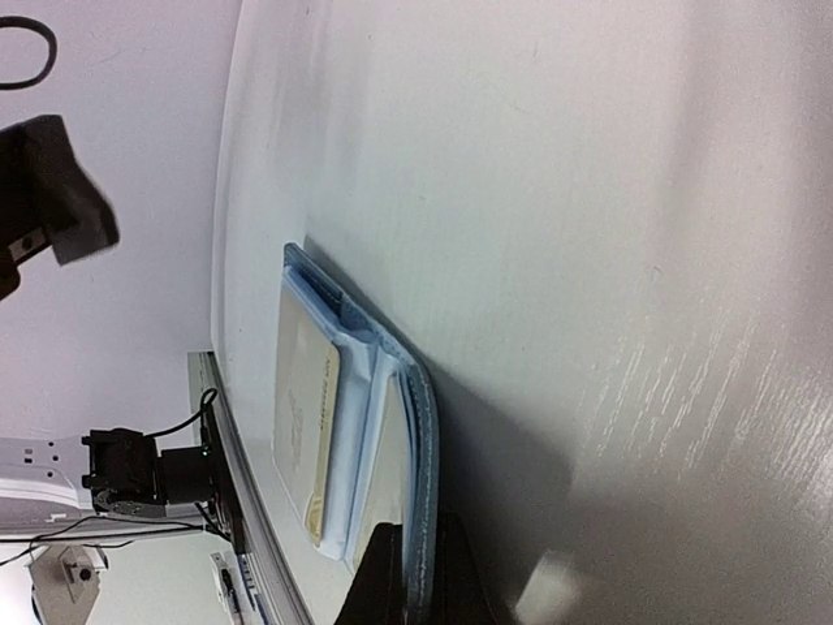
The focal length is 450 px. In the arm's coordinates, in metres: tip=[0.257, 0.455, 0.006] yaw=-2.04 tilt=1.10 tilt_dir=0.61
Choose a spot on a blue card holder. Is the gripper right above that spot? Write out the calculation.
Blue card holder: at (380, 374)
Spot straight below the gripper: (448, 528)
Offset right in the picture ≈ -0.019 m
Offset up in the picture ≈ 0.036 m
Picture right, in the arm's axes = (cos(yaw), sin(yaw)) = (cos(-2.04), sin(-2.04)) = (-0.452, -0.892)
Picture up, in the arm's axes = (-sin(yaw), cos(yaw)) = (0.892, -0.452)
Move = offset right × picture right + offset up × picture up = -0.019 × (-0.452, -0.892) + 0.036 × (0.892, -0.452) = (0.041, 0.001) m
New position = tip + move = (0.257, 0.455) + (0.041, 0.001) = (0.298, 0.456) m
Length of the move = √(0.041² + 0.001²) = 0.041 m
Lined up (within 0.02 m)? 0.041 ≥ 0.02, so no
